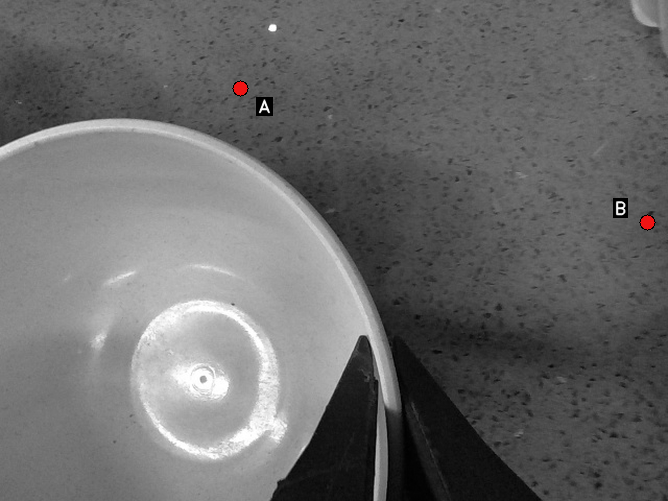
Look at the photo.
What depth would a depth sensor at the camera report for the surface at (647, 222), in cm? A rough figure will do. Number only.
16

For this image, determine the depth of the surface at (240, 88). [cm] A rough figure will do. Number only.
19

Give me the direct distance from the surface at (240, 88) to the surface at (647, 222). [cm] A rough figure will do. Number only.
18

